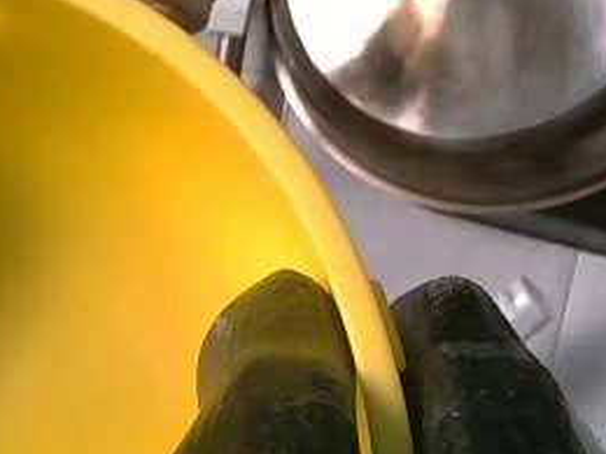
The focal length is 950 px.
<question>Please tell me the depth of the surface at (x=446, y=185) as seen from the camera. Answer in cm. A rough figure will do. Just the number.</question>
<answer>52</answer>
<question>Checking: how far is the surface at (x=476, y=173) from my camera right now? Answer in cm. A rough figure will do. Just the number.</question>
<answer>50</answer>
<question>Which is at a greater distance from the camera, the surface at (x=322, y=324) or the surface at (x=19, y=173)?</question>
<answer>surface at (x=19, y=173)</answer>
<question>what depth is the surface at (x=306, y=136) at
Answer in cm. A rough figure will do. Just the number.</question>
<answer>57</answer>
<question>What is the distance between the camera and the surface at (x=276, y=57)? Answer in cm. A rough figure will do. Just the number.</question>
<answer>57</answer>
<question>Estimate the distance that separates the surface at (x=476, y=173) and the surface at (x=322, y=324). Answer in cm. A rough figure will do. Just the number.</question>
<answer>44</answer>
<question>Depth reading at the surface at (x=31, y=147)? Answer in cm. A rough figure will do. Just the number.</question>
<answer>13</answer>
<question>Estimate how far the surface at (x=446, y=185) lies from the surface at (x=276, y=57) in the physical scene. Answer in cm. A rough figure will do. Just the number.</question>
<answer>13</answer>
